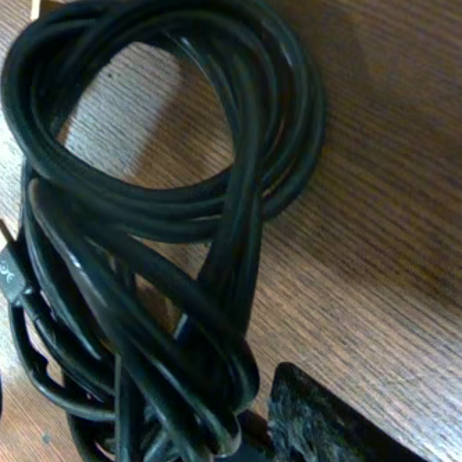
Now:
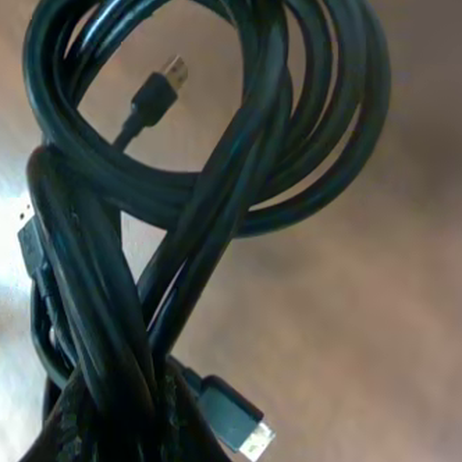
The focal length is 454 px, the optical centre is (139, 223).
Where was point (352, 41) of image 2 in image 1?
moved
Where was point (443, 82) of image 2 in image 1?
out of view
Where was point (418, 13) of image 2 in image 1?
out of view
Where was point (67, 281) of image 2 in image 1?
on the gripper
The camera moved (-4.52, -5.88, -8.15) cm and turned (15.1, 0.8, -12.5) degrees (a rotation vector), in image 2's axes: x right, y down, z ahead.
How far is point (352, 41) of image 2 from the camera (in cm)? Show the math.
Same point in image 1: it moved, so can't triangulate
Depth by eye ≈ 10.3 cm
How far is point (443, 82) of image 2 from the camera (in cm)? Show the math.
Same point in image 1: out of view, so can't triangulate
Depth by eye ≈ 21.5 cm
